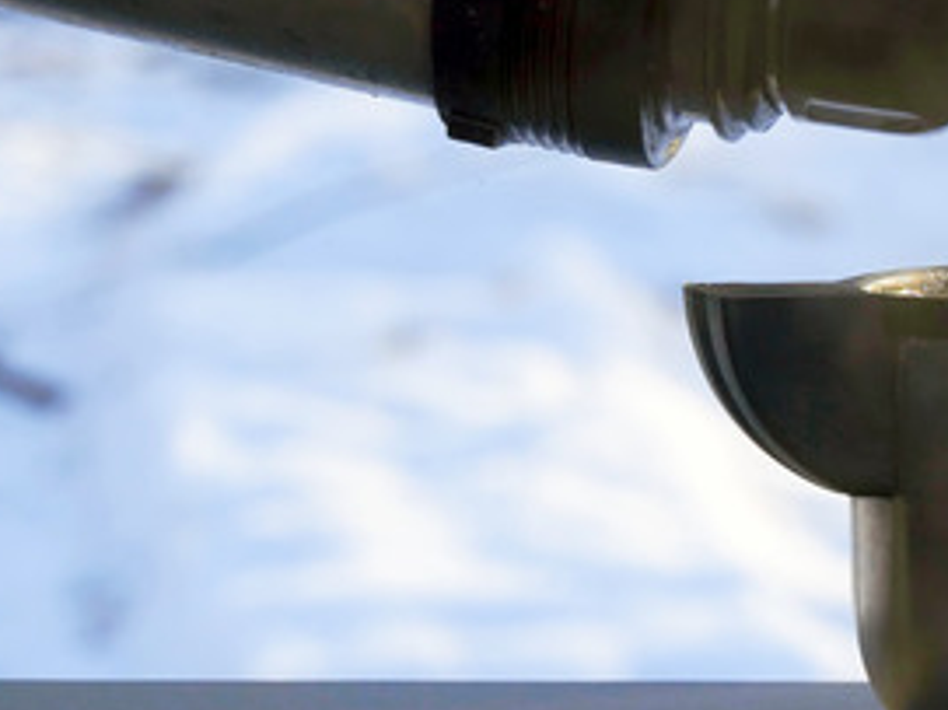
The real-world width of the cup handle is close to 2.2 cm.
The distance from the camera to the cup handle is 61.7 cm.
